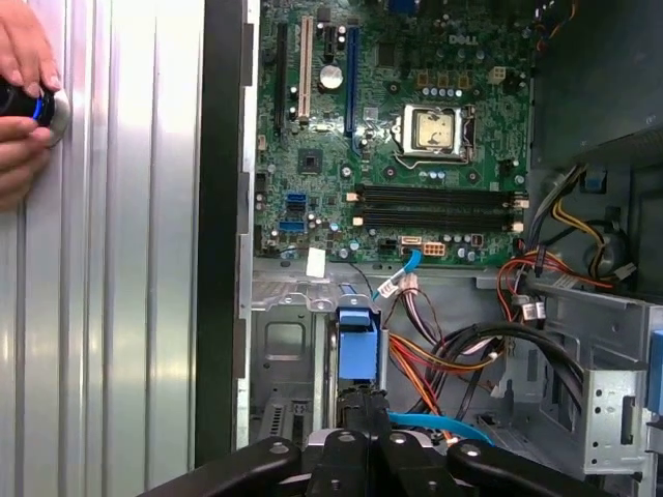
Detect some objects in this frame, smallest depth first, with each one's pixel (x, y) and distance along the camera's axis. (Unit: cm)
- blue plastic latch: [347, 317], 22.5 cm
- blue plastic latch: [655, 392], 22.9 cm
- blue plastic latch: [358, 351], 23.1 cm
- black cable bundle: [568, 371], 28.1 cm
- open metal computer case: [597, 92], 29.6 cm
- black RAM slot: [282, 34], 35.4 cm
- silver coin cell battery: [330, 77], 35.8 cm
- black RAM slot: [369, 194], 36.3 cm
- black RAM slot: [372, 217], 36.4 cm
- green computer motherboard: [383, 135], 36.9 cm

